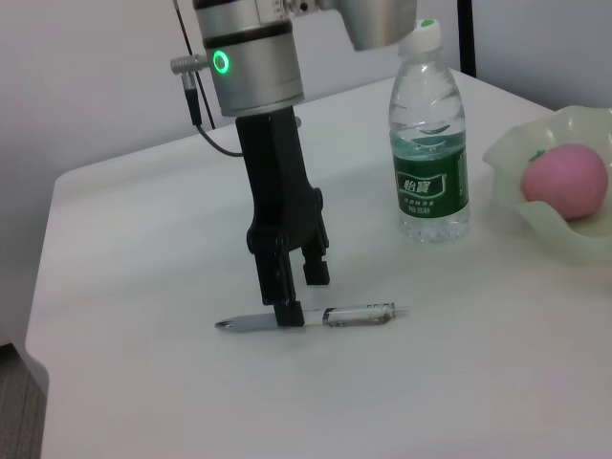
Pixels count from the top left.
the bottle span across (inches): 2.3
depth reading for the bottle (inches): 17.4
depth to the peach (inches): 18.0
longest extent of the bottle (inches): 7.0
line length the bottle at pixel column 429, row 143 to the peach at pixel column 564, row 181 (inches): 4.4
